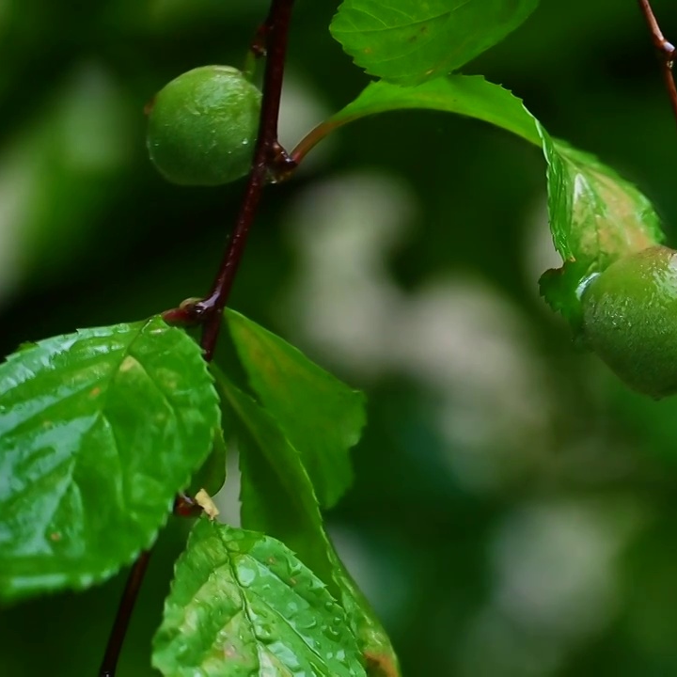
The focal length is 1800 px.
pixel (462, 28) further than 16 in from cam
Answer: no
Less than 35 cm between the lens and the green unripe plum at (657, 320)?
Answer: yes
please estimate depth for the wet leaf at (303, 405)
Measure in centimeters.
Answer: 30.3 cm
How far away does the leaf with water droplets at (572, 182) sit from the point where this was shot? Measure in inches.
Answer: 11.5 in
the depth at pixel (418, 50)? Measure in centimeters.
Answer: 27.4 cm
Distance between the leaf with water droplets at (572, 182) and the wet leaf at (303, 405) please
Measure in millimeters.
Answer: 59 mm
